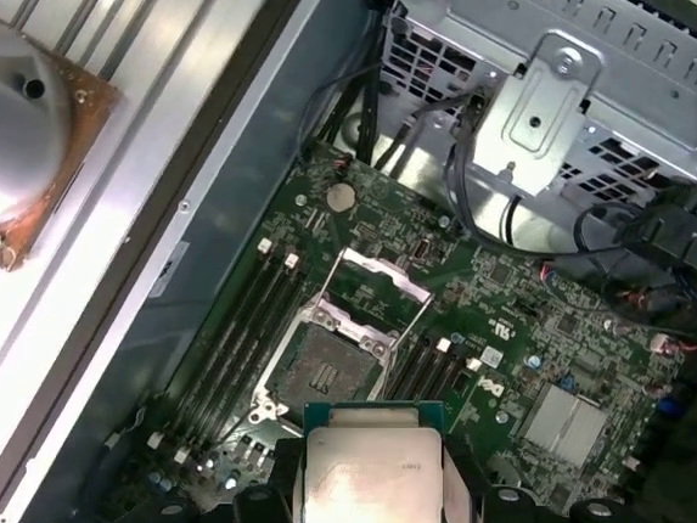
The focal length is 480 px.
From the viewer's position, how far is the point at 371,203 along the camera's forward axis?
33.8cm

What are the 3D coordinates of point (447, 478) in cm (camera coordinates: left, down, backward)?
(-2.9, 6.4, -14.0)

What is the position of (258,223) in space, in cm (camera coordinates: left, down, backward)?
(6.2, -2.6, -33.4)

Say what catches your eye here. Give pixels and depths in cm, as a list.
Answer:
- cpu cover (400, 284): 28.6 cm

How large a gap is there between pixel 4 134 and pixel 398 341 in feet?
0.938

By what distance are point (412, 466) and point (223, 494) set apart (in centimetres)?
22.5

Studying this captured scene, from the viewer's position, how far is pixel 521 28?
0.860ft

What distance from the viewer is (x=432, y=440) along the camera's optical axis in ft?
0.493

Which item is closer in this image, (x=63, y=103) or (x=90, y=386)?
(x=90, y=386)

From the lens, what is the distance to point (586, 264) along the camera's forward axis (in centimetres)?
35.0

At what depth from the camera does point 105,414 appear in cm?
25.0

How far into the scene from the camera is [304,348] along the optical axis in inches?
12.93

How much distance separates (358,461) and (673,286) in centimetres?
27.5

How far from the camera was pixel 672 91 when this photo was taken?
26.1 centimetres

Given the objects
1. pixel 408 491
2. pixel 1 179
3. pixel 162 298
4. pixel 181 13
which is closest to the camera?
pixel 408 491

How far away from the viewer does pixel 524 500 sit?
0.106m

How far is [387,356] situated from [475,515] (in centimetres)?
21.7

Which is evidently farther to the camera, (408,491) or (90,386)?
(90,386)
